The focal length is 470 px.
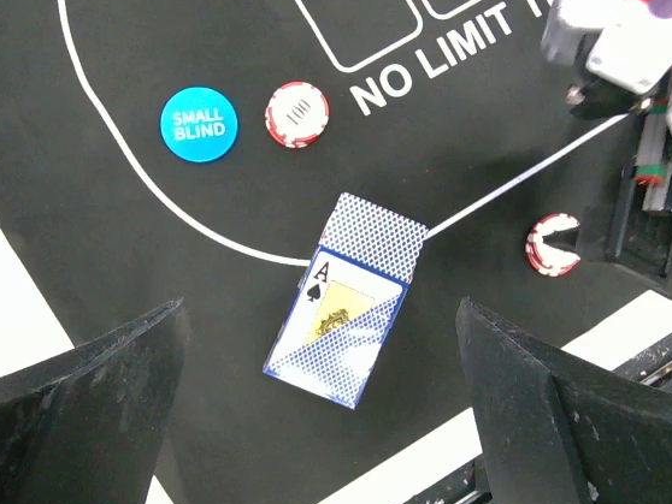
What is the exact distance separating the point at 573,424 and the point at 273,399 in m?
0.269

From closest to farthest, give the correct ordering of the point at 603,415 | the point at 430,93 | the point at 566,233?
the point at 603,415
the point at 566,233
the point at 430,93

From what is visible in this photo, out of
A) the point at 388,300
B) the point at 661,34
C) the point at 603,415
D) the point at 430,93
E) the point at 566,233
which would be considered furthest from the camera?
the point at 430,93

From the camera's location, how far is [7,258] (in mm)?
310

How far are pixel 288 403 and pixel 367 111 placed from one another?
211 millimetres

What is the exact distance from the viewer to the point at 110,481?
0.103 metres

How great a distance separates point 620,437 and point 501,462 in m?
0.052

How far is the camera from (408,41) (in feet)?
1.091

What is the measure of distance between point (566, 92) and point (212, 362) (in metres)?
0.319

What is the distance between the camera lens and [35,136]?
312mm

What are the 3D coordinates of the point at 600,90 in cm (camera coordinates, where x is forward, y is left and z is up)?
(14.5, -8.3, 5.1)

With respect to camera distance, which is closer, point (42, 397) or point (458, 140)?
point (42, 397)

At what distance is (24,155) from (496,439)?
0.333 meters

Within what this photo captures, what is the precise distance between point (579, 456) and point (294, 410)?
0.881 ft

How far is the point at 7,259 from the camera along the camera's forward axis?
0.310 m

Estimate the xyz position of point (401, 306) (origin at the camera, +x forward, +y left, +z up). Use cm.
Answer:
(33.2, -4.6, -3.8)

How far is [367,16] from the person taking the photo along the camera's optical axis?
0.330 metres

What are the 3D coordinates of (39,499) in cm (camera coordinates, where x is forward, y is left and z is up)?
(7.7, 4.8, -4.1)

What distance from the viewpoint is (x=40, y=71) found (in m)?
0.312

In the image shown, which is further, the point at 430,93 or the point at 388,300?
the point at 430,93

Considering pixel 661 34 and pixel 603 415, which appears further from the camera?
pixel 661 34

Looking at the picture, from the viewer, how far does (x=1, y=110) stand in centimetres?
31.0

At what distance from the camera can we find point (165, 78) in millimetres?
319
